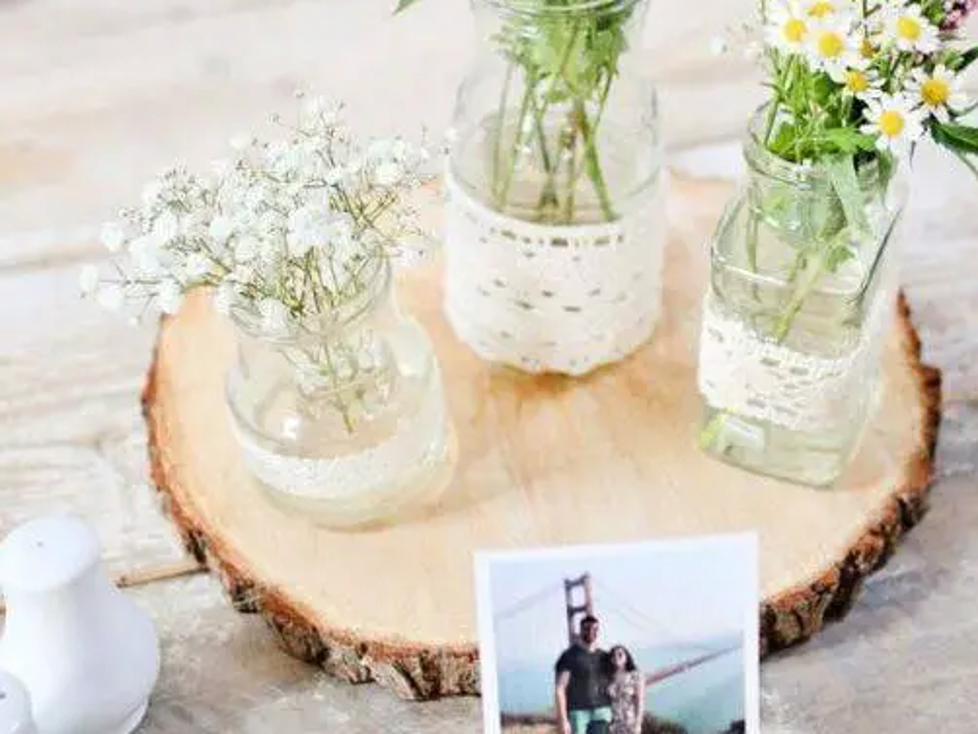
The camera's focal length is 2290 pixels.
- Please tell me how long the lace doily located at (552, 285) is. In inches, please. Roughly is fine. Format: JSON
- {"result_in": 3}
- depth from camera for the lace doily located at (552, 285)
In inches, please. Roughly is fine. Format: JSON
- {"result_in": 36}
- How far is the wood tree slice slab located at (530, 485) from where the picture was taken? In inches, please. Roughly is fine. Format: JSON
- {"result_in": 36}
